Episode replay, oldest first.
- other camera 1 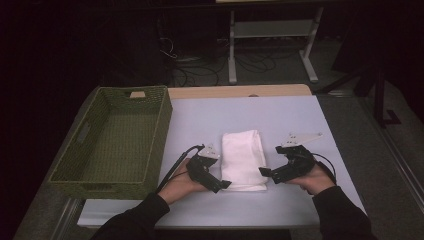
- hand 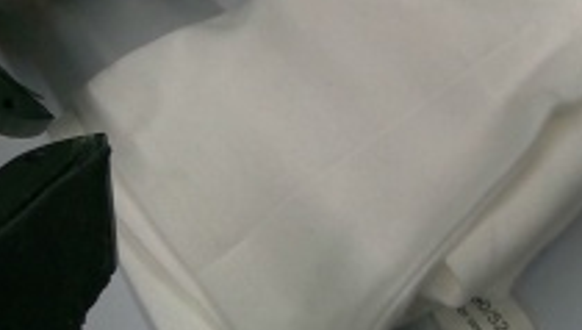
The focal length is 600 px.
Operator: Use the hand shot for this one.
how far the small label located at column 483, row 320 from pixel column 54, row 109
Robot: 6.9 in
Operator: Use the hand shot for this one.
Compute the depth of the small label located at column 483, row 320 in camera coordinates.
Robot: 6.5 in
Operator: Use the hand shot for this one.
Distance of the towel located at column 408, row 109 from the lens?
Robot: 7.1 in
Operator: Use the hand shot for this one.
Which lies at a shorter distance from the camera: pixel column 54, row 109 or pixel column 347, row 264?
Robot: pixel column 347, row 264
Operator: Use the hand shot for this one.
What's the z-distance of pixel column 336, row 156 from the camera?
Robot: 7.0 in
